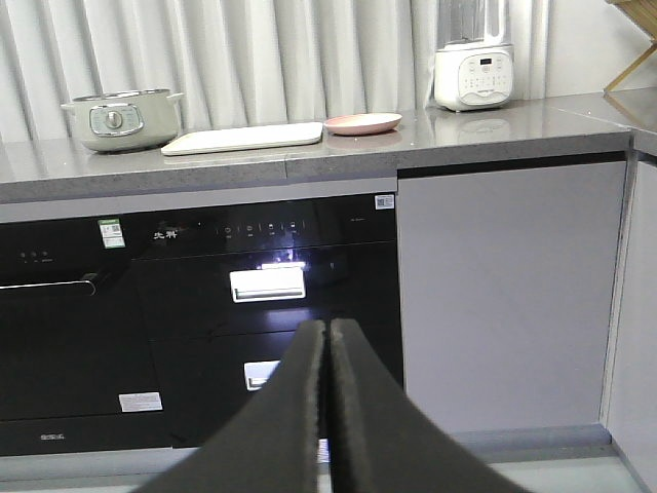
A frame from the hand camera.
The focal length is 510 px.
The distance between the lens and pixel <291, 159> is 40.8 inches.
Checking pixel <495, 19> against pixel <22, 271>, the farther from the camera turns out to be pixel <495, 19>.
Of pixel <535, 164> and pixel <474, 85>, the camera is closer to pixel <535, 164>.
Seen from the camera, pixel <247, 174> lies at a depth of 41.2 inches.
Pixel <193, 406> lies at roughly 50.0 inches from the camera.
